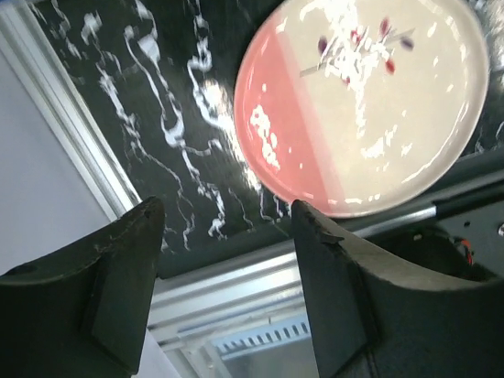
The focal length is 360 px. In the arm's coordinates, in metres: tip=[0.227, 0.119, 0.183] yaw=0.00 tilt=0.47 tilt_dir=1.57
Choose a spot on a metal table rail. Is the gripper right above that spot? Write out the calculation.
Metal table rail: at (78, 149)
Spot straight below the gripper: (231, 111)
Offset right in the picture ≈ -0.141 m
Offset up in the picture ≈ -0.043 m
Picture right, in the arm's axes = (cos(yaw), sin(yaw)) = (cos(0.00), sin(0.00)) = (1.000, 0.000)
Picture up, in the arm's axes = (-sin(yaw), cos(yaw)) = (0.000, 1.000)
Move = offset right × picture right + offset up × picture up = -0.141 × (1.000, 0.000) + (-0.043) × (0.000, 1.000) = (-0.141, -0.043) m
New position = tip + move = (0.227, 0.119) + (-0.141, -0.043) = (0.086, 0.076) m
Distance to move = √((-0.141)² + (-0.043)²) = 0.147 m
Lined up (within 0.02 m)? 0.147 ≥ 0.02, so no
